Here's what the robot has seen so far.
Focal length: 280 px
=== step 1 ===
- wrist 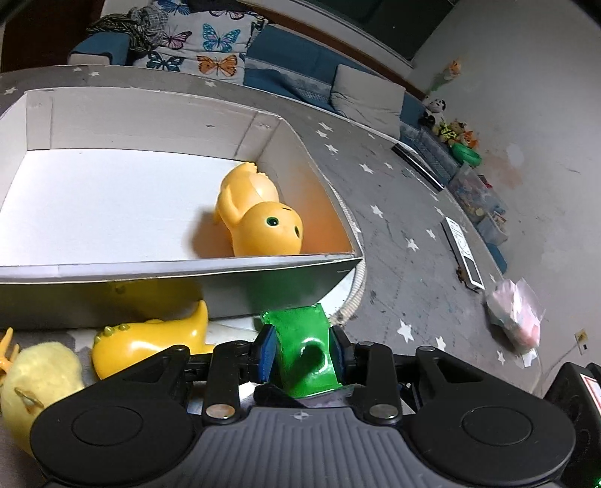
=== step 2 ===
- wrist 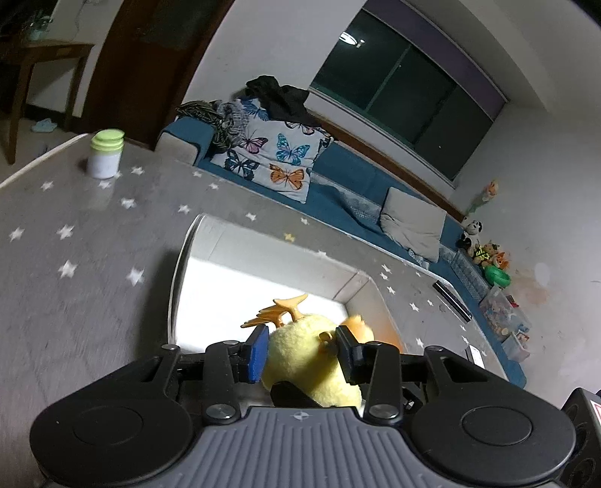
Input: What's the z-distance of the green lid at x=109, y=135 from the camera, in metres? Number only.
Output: 0.346
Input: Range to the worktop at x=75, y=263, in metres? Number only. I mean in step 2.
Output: 0.245
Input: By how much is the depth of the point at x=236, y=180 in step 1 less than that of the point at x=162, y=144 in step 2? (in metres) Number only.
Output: 0.852
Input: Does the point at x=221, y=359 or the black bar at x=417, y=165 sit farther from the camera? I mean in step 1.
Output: black bar at x=417, y=165
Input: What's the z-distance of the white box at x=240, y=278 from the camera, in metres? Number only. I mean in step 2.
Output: 0.375
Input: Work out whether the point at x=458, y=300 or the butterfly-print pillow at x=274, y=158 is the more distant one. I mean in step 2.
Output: butterfly-print pillow at x=274, y=158
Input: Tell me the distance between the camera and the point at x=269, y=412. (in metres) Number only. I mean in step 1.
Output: 0.061
